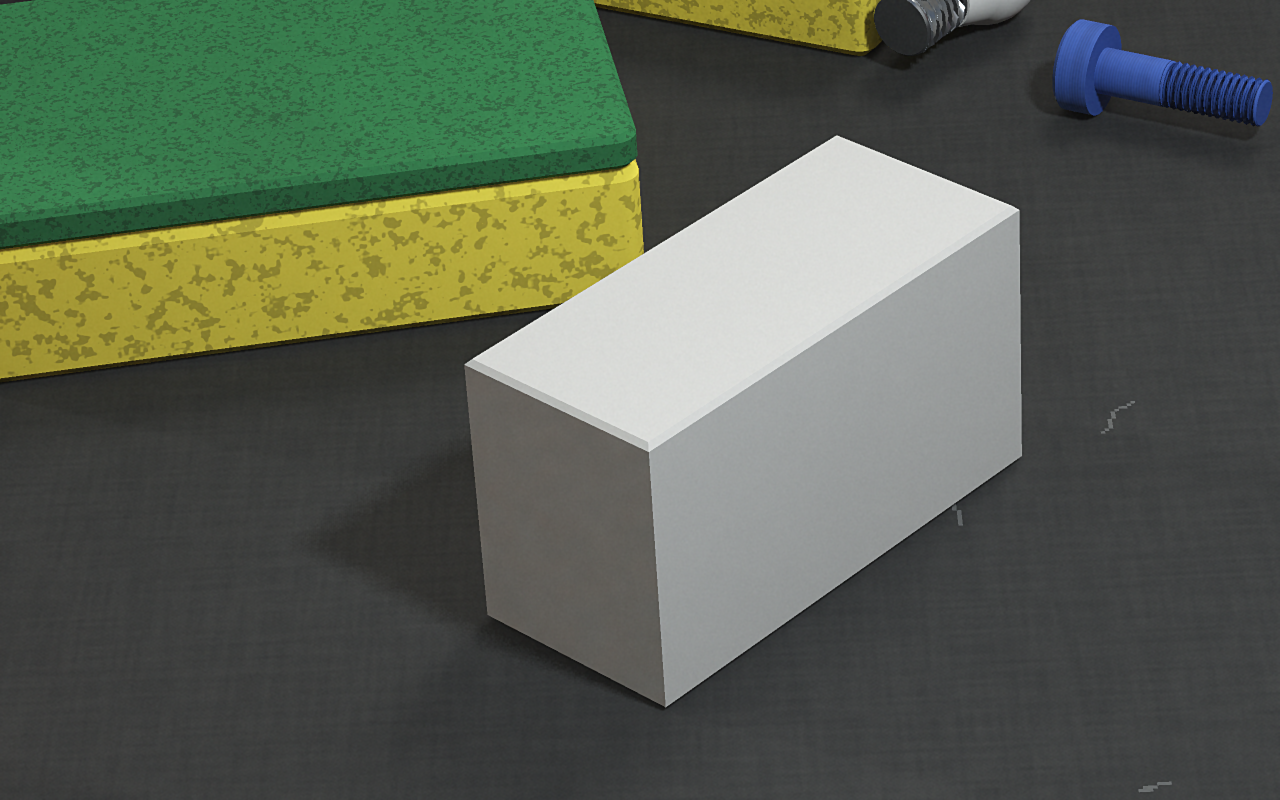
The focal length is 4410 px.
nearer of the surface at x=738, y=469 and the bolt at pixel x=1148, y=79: The surface at x=738, y=469
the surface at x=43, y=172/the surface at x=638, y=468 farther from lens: The surface at x=43, y=172
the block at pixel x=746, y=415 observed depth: 0.595 m
